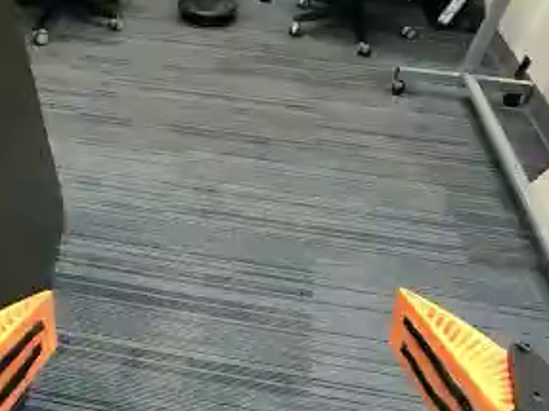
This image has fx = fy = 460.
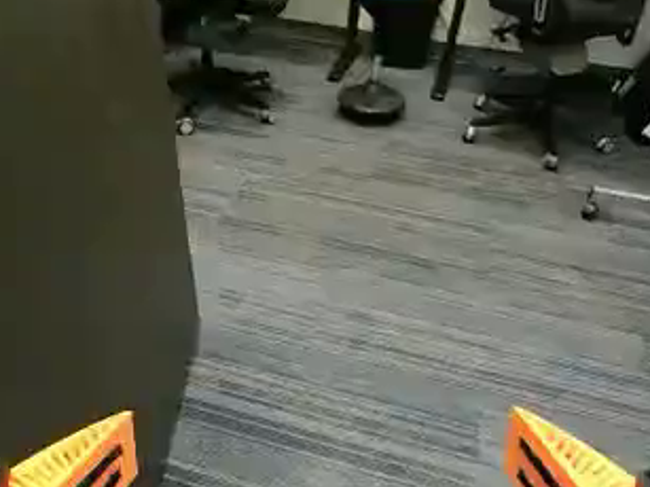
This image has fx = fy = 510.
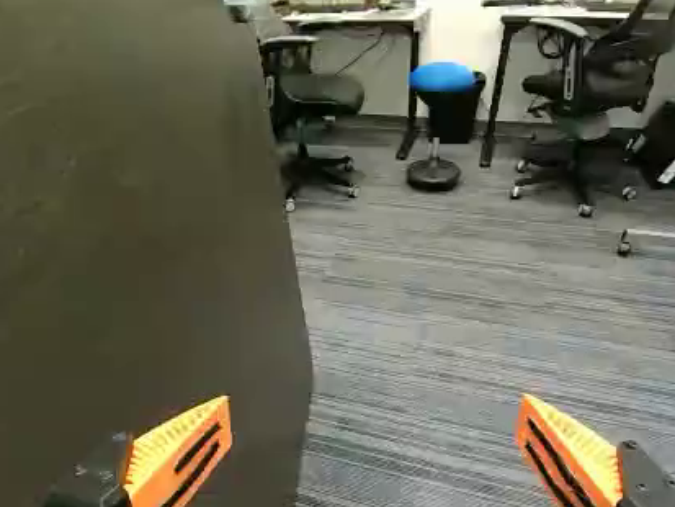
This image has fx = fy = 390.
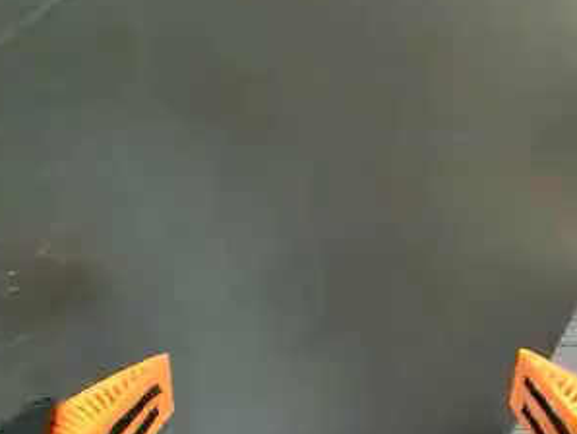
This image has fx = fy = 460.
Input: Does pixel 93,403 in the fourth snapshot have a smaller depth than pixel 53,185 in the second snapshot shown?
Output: Yes.
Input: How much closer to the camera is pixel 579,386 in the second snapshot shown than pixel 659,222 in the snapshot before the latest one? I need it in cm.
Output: 58 cm.
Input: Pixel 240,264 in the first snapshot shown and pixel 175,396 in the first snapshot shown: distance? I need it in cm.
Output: 41 cm.
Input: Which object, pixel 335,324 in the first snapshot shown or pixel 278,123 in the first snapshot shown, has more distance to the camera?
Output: Pixel 278,123 in the first snapshot shown.
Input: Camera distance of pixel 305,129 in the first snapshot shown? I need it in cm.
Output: 180 cm.
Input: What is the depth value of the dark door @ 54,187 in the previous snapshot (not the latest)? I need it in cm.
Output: 27 cm.
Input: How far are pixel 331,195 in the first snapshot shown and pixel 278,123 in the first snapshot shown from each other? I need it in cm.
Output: 43 cm.
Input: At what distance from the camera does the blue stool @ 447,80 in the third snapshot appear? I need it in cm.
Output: 201 cm.
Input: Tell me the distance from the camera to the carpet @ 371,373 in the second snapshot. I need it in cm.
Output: 129 cm.
